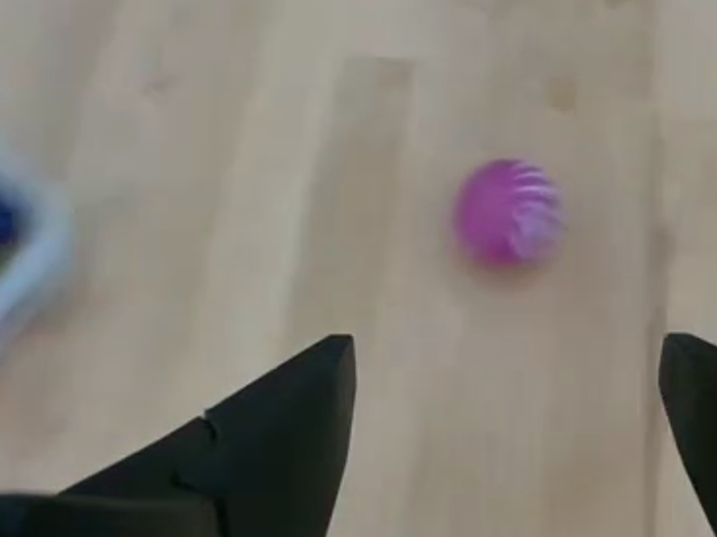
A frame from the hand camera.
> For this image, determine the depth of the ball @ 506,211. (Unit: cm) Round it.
30
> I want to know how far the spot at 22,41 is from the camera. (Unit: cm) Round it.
42
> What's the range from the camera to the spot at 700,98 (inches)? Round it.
14
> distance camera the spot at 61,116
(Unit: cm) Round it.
40
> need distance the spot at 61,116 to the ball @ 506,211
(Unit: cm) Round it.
27
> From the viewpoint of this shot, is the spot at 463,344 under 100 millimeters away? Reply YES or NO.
NO
